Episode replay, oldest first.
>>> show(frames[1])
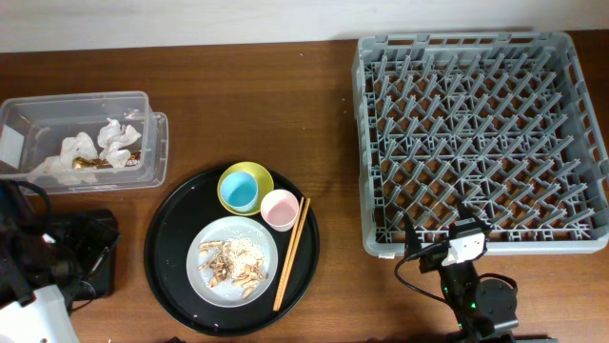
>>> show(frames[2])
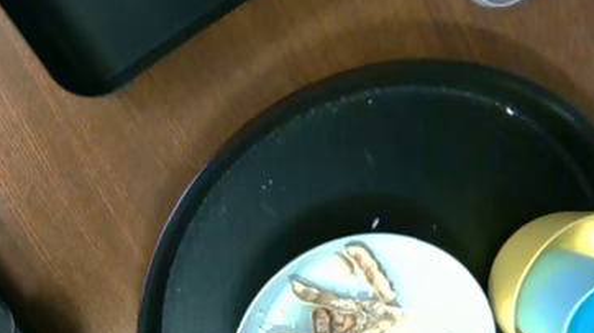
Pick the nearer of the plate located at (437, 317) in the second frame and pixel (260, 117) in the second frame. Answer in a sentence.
Pixel (260, 117) in the second frame is the nearer one.

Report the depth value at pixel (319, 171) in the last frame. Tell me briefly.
0.358 m or so.

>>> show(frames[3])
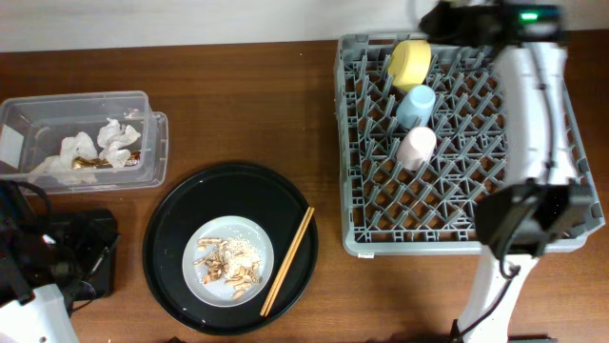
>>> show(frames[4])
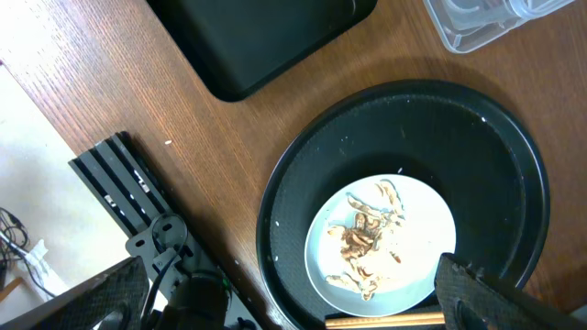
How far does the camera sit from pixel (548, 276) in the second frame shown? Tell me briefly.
Roughly 0.346 m.

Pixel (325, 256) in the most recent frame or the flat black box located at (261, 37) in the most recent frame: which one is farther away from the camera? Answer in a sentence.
Pixel (325, 256) in the most recent frame is more distant.

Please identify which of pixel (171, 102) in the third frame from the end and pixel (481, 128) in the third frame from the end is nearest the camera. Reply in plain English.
Should be pixel (171, 102) in the third frame from the end.

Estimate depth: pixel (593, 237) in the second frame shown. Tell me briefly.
0.380 m or so.

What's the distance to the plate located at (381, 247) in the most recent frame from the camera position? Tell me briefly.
0.369 m, roughly.

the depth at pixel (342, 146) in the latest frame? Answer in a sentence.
The depth is 0.346 m.

